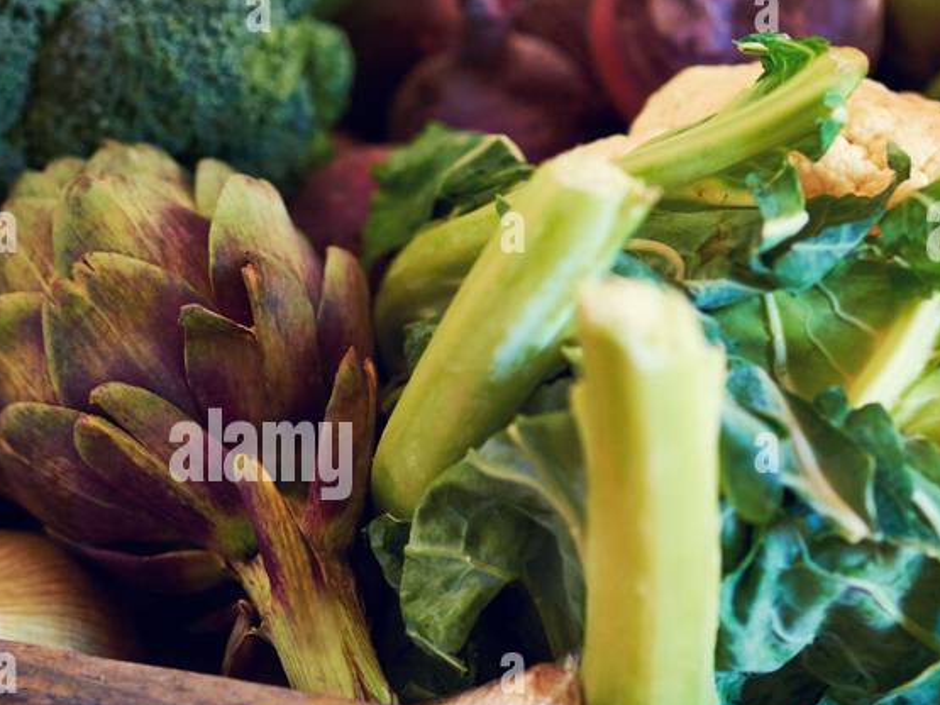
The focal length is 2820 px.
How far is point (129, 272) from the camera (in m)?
0.577
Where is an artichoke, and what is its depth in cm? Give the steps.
Position in the image: (178, 392)
Edge pixels: (24, 177), (390, 697)
Apparent size = √((390 - 24)² + (697 - 177)²) = 636 px
Real size ≈ 13.0 cm
Depth = focal length · real size / apparent size = 2820 · 13.0 / 636 = 57.6 cm
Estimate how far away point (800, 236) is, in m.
0.534
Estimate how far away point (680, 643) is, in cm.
50.2
